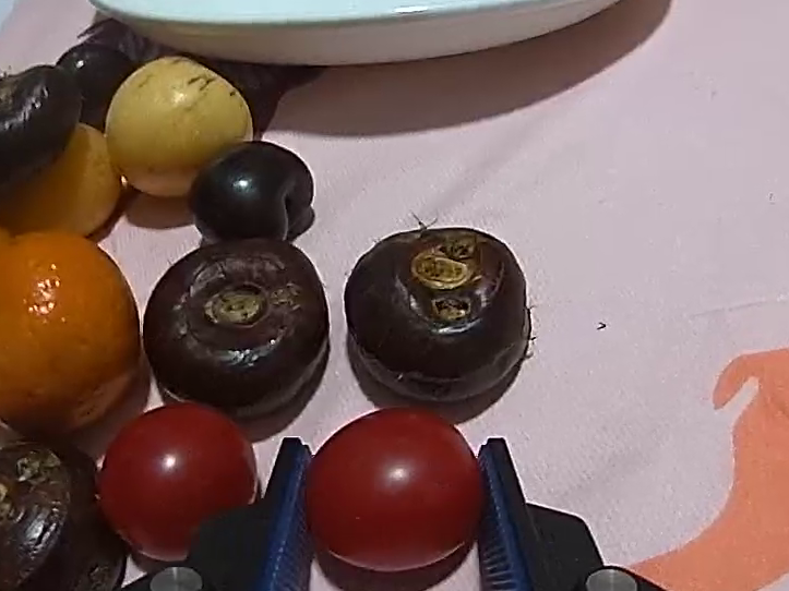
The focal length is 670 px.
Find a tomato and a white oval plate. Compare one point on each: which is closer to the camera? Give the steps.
Tomato: pixel (394, 483), depth ≈ 10.6 cm
White oval plate: pixel (310, 21), depth ≈ 17.4 cm
Depths: 10.6 < 17.4
Closer to the camera: tomato
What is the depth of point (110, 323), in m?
0.130
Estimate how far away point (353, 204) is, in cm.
18.3
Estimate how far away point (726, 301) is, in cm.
14.8
